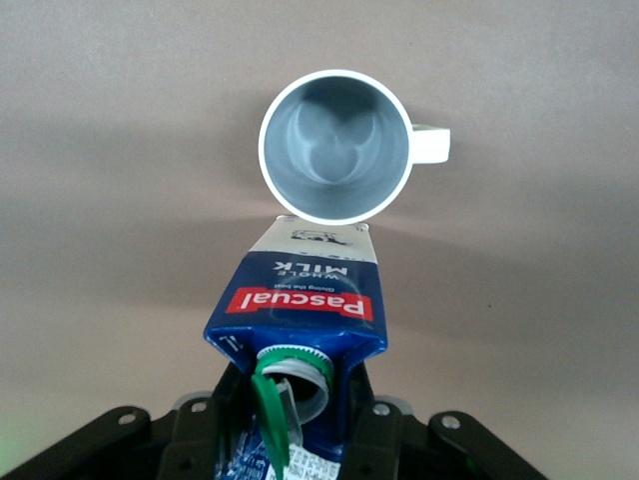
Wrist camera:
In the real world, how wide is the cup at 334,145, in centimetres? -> 8.1 centimetres
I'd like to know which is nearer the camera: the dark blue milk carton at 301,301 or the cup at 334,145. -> the dark blue milk carton
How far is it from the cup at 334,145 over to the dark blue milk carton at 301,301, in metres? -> 0.168 metres
